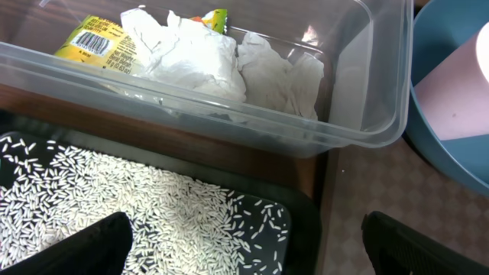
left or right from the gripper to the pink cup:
right
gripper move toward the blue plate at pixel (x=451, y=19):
right: 20.3 cm / up: 7.0 cm / forward: 20.0 cm
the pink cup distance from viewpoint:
17.7 cm
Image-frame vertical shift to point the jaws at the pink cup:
up
